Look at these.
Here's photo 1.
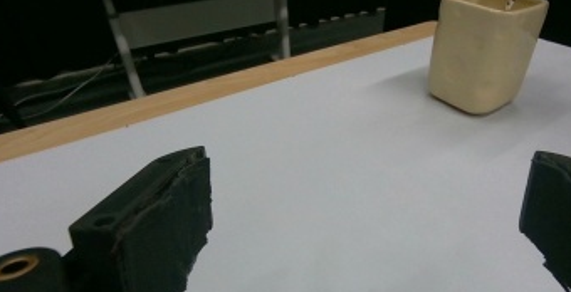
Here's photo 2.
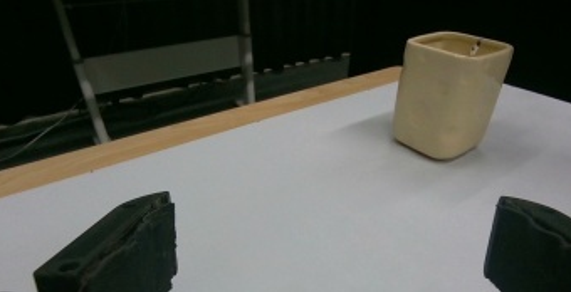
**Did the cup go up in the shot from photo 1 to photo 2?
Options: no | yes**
no

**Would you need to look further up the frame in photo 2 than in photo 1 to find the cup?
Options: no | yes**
no

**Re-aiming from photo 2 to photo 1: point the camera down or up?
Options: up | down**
down

